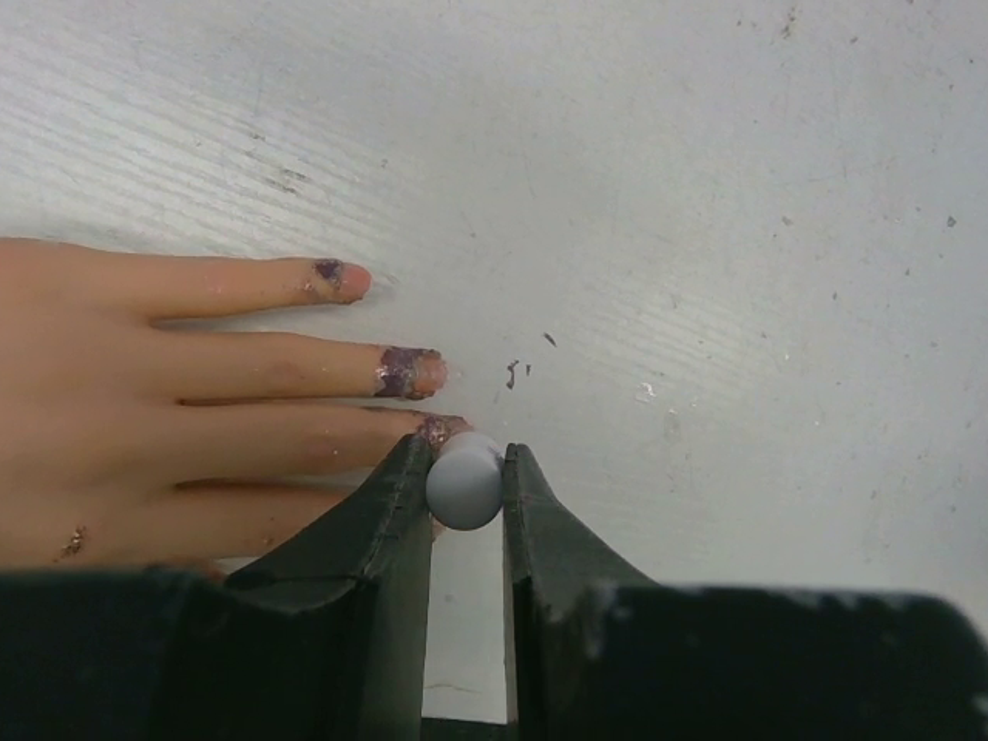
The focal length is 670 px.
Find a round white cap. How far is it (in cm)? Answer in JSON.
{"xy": [465, 482], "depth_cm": 12.8}
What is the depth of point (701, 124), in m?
0.22
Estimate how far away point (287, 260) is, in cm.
15.7
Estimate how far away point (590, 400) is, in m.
0.21
